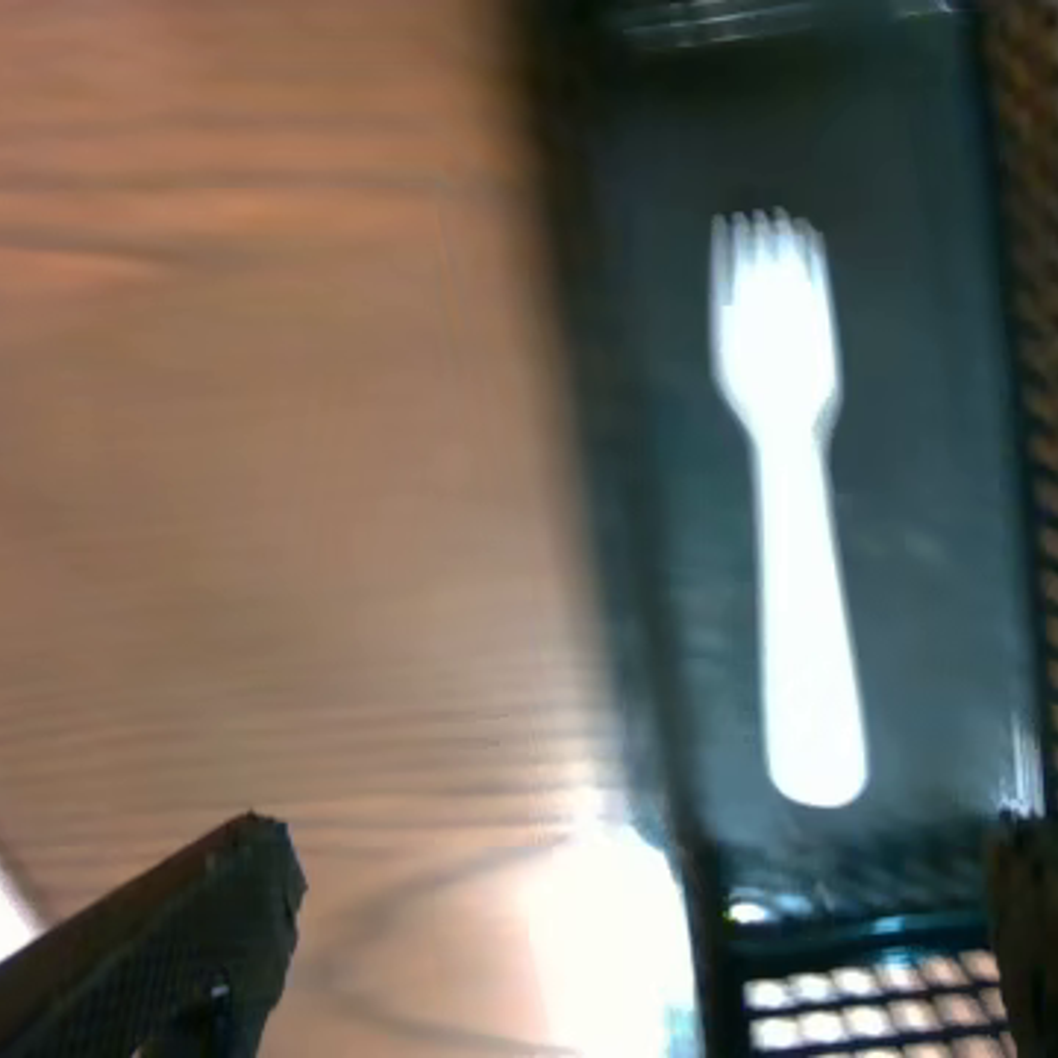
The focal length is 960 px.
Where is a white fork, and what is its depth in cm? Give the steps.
Location: (777, 342)
Endpoints: (762, 215), (816, 806)
Size in the image = sqrt((816 - 762)^2 + (806 - 215)^2) = 593 px
Real size: about 16.9 cm
Distance from the camera = focal length * real size / size in the image = 960 * 16.9 / 593 = 27.4 cm
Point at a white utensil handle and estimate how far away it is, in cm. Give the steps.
Location: (809, 677)
Endpoints: (780, 436), (822, 807)
Size in the image = sqrt((822 - 780)^2 + (807 - 436)^2) = 373 px
Real size: about 10.9 cm
Distance from the camera = focal length * real size / size in the image = 960 * 10.9 / 373 = 28.1 cm
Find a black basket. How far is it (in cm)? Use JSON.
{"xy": [971, 130], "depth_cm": 25.2}
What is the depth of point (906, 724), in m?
0.277
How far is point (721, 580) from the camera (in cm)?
27.3
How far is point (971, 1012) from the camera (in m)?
0.261
